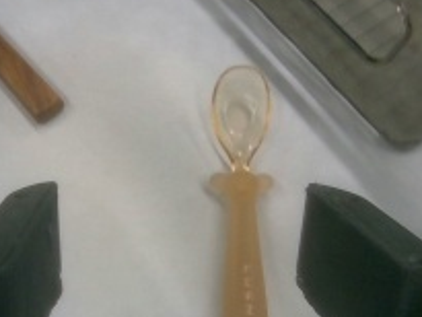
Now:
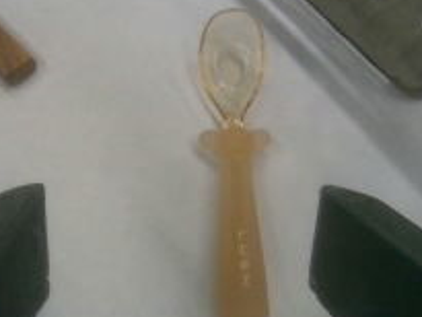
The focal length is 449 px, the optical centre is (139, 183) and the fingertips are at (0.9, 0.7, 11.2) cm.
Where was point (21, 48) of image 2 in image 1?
[51, 90]
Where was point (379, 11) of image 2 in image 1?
[371, 73]
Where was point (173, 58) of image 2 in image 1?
[187, 104]
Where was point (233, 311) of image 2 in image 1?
out of view
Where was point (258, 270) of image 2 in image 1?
[260, 301]
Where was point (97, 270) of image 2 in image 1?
[114, 295]
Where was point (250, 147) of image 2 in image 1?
[255, 189]
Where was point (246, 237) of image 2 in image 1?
[250, 270]
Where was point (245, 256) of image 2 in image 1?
[250, 288]
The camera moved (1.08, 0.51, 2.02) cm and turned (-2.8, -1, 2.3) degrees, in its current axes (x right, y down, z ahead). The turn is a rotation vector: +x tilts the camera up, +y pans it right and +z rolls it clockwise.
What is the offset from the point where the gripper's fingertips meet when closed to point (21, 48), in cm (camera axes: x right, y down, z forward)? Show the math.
Match in image 1: (51, 90)
Lens distortion: small
Corrected for the turn = (51, 90) rotated by (2.8, 1, -2.3) degrees = (54, 71)
Disparity in x = 54 − 21 = 33 px
Pixels from centre = 54 − 139 = -85 px
Depth = (focal length × move right − pixels from centre × move ahead) / disparity = (449 × 1.08 − (-85) × 2.02) / 33 = (484.92 − (-171.7)) / 33 = 656.62 / 33 = 19.9 cm
Right of the camera = (x − centre x) × depth / focal length = (21 − 139) × 19.9 / 449 = -5.2 cm
Down from the camera = (y − centre y) × depth / focal length = (48 − 183) × 19.9 / 449 = -6.0 cm
From the fingertips = (right, down, depth) − fingertips = (-5.2, -6.0, 19.9) − (0.9, 0.7, 11.2) = (-6.1, -6.7, 8.7) cm
Would closing now pinch that exact spot? no
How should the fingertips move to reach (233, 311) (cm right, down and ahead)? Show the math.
Match in image 1: out of view, so can't triangulate
Depth ≈ 15.2 cm
Right of the camera = (x − centre x) × depth / focal length = (233 − 139) × 15.2 / 449 = 3.2 cm
Down from the camera = (y − centre y) × depth / focal length = (311 − 183) × 15.2 / 449 = 4.3 cm
From the fingertips = (right, down, depth) − fingertips = (3.2, 4.3, 15.2) − (0.9, 0.7, 11.2) = (2.3, 3.6, 4.0) cm
Would closing now pinch that exact spot? no
